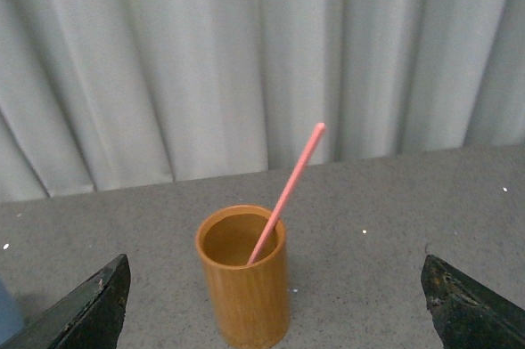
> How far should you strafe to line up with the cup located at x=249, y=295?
0.1 centimeters to the left.
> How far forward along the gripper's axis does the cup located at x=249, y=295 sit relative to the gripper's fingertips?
14.1 centimeters.
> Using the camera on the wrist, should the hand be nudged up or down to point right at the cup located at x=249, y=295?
Down.
